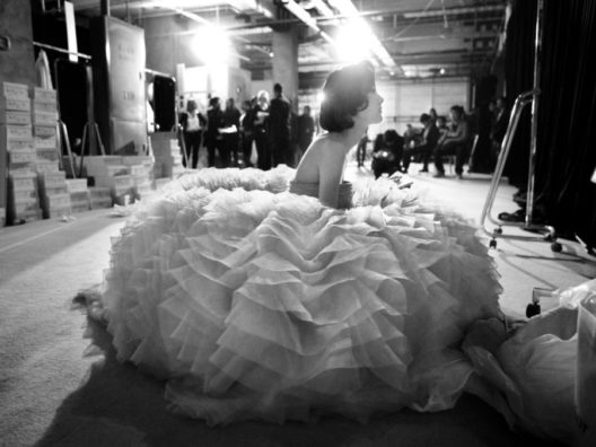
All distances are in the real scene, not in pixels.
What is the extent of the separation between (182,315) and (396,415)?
67 cm

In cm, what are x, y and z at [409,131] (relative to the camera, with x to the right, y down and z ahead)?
(342, -284, 1423)

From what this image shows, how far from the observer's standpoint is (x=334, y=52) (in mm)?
16006

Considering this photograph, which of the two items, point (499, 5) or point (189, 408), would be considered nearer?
point (189, 408)

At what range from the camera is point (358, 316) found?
126 centimetres

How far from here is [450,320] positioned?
144cm

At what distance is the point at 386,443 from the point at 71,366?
1080mm

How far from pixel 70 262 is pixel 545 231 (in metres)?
3.58

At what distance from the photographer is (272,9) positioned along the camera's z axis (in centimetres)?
1091

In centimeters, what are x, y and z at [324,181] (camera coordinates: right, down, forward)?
(11, -17, 183)

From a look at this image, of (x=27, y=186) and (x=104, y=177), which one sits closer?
(x=27, y=186)

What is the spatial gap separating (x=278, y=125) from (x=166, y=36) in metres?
5.51

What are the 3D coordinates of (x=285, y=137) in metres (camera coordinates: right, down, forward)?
(-0.24, -1.57, 8.30)

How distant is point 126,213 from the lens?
189 inches

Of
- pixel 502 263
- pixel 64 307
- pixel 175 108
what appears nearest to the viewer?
pixel 64 307

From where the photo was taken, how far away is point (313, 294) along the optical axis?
1.32 m

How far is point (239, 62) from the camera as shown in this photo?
17.6 meters

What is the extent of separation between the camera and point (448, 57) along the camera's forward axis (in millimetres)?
16749

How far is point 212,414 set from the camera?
122cm

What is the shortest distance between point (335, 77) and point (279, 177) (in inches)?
31.2

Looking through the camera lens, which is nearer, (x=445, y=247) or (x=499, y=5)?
(x=445, y=247)

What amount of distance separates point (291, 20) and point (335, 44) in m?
2.23

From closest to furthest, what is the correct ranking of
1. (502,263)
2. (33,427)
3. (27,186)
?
(33,427) < (502,263) < (27,186)
